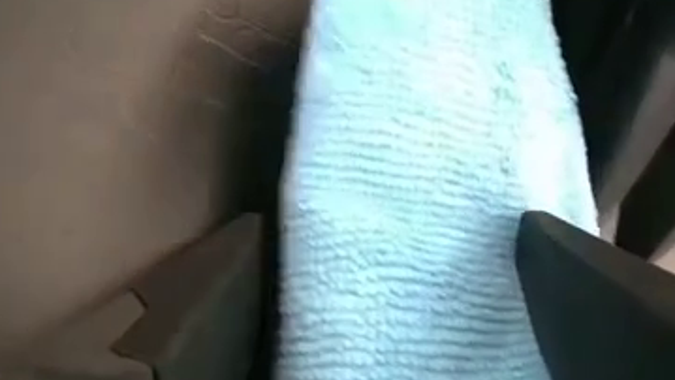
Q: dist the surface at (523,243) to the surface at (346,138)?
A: 3.4 centimetres.
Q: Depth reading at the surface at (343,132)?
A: 10.4 centimetres.
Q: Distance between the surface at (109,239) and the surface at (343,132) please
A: 4.3 centimetres.
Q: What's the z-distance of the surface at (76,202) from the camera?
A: 10.1 centimetres.
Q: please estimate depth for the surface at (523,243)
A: 10.4 centimetres.
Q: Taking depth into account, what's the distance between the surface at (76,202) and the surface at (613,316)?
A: 8.2 centimetres.
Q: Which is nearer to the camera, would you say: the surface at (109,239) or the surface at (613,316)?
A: The surface at (613,316).
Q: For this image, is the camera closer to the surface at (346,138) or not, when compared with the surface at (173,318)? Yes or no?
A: No.
